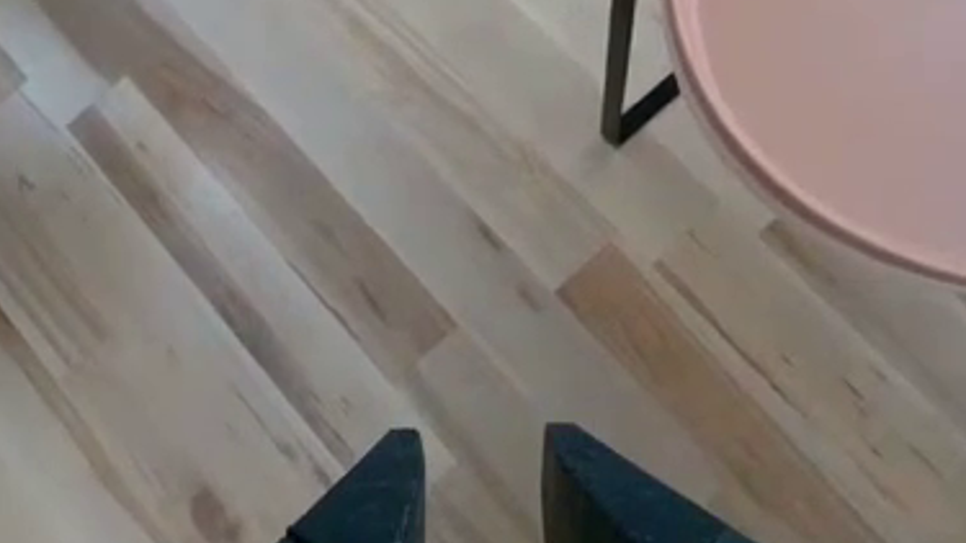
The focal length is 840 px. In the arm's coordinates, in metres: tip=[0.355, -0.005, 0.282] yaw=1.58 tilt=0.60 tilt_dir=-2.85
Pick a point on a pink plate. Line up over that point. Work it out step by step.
Pink plate: pixel (941, 9)
Spot straight below the gripper: (547, 491)
Gap right in the picture ≈ 0.130 m
Gap up in the picture ≈ 0.146 m
Picture right, in the arm's axes = (cos(yaw), sin(yaw)) = (cos(1.58), sin(1.58)) = (-0.009, 1.000)
Picture up, in the arm's axes = (-sin(yaw), cos(yaw)) = (-1.000, -0.009)
Move = gap right × picture right + gap up × picture up = 0.130 × (-0.009, 1.000) + 0.146 × (-1.000, -0.009) = (-0.147, 0.129) m
Target = tip + move = (0.355, -0.005) + (-0.147, 0.129) = (0.208, 0.124) m
Distance to move = √((-0.147)² + 0.129²) = 0.196 m
Lined up before the move (within 0.02 m)? 0.196 ≥ 0.02, so no
